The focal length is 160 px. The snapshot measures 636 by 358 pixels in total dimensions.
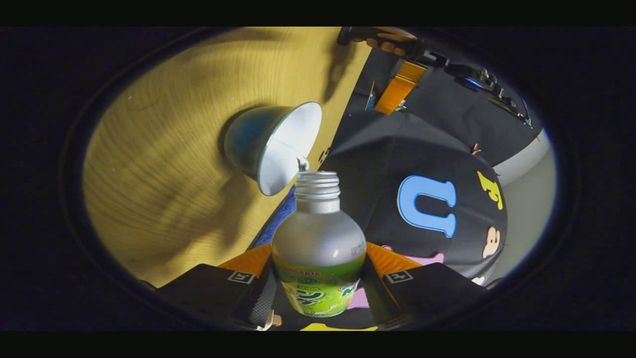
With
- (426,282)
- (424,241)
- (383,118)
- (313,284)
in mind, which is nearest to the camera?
(426,282)

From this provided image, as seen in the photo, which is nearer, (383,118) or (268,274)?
(268,274)

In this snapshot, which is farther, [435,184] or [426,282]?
[435,184]

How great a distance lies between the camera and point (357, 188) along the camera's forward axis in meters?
0.602

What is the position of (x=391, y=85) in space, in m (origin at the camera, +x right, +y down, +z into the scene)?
(0.098, -0.149, 0.158)

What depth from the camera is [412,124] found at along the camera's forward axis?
0.545 metres

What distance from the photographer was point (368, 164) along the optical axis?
59.7cm

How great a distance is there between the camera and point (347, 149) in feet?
2.067

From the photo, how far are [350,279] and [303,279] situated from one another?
0.102 feet

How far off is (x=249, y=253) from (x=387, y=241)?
551mm

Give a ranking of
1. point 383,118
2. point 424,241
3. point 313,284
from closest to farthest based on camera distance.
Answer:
point 313,284, point 424,241, point 383,118

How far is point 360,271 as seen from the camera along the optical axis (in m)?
0.094

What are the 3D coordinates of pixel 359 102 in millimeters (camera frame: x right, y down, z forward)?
(187, -425, 625)

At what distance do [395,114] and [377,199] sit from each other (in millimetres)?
421

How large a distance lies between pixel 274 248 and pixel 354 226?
2.11 inches

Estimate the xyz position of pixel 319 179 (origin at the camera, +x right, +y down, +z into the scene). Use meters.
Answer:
(0.000, -0.003, 0.094)

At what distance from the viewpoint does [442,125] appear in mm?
491

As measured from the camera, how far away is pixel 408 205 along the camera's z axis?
1.711 feet

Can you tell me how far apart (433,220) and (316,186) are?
1.992 feet

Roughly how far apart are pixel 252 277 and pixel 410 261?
0.103 meters

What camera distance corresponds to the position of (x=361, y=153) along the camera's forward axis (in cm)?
60.9

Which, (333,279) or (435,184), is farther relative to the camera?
(435,184)

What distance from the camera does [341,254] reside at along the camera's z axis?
0.080 meters
